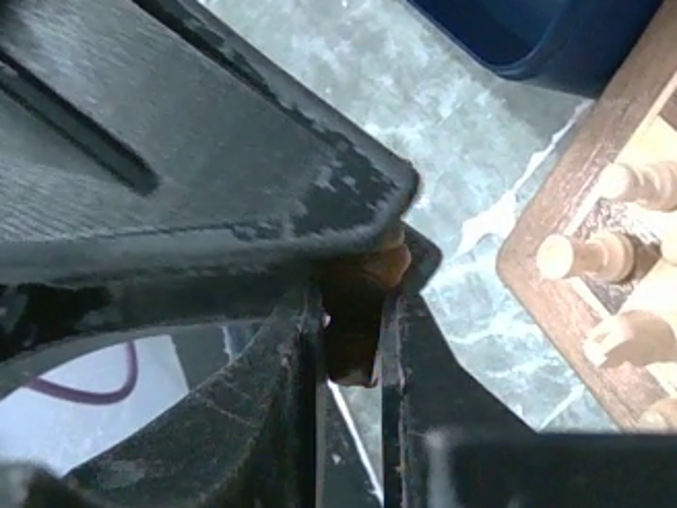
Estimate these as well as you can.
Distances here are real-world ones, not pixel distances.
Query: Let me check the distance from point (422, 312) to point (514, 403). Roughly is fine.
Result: About 238 mm.
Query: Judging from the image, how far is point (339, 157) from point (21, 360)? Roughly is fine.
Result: About 100 mm.
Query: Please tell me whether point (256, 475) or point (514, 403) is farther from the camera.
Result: Point (514, 403).
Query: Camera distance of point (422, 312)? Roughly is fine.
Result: About 129 mm.
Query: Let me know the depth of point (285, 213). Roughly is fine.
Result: About 122 mm.
